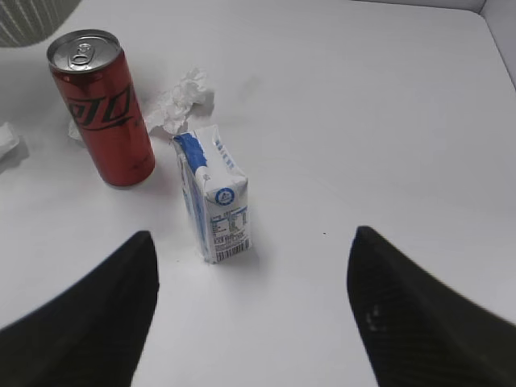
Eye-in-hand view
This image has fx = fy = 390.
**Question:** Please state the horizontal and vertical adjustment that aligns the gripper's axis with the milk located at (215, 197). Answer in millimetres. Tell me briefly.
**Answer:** Go 26mm left and 53mm down.

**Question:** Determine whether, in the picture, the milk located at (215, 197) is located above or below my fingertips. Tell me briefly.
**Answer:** In the picture, the milk located at (215, 197) is above the fingertips.

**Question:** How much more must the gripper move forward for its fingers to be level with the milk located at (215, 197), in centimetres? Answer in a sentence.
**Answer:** Moving straight along its axis, the tool tip reaches the level of the milk located at (215, 197) after 14.6cm.

